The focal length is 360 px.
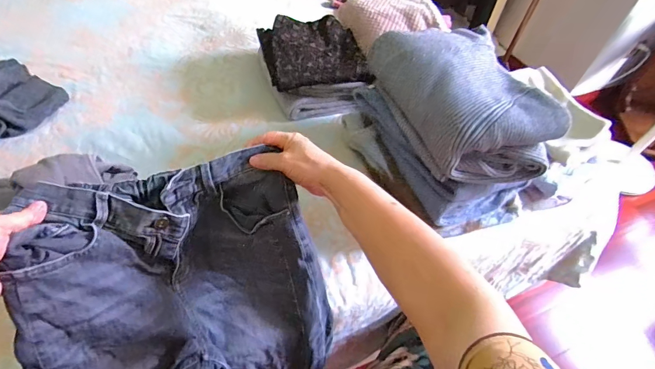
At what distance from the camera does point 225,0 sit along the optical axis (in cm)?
124.4

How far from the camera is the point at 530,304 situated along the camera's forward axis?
1456mm

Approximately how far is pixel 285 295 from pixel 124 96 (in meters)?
0.691

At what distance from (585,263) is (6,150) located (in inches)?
57.58

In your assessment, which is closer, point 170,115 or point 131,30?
point 170,115

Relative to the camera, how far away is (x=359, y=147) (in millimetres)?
791

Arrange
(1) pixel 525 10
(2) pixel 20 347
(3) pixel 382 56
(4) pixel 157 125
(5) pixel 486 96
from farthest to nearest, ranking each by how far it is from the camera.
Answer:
1. (1) pixel 525 10
2. (4) pixel 157 125
3. (3) pixel 382 56
4. (5) pixel 486 96
5. (2) pixel 20 347

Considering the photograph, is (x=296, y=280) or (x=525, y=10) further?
(x=525, y=10)

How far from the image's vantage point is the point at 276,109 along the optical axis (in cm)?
89.5

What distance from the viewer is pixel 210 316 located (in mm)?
547

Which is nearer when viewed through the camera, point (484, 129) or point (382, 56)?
point (484, 129)

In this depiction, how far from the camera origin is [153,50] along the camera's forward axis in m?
1.055

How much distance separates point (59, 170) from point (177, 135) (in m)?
0.260

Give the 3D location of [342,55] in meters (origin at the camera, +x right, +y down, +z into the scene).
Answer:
(0.039, -0.321, 0.891)

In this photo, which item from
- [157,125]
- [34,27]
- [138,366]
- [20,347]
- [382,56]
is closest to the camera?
[20,347]

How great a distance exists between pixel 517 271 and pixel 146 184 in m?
0.892

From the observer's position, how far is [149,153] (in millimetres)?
797

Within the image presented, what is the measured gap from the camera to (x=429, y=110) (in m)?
0.574

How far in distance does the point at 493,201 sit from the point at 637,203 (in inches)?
65.65

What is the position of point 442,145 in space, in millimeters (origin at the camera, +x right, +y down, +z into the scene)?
(178, -60, 555)

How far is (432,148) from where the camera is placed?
22.51 inches

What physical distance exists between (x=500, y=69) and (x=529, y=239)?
401 millimetres

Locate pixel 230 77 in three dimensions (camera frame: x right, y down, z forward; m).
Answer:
(-0.264, -0.291, 0.972)
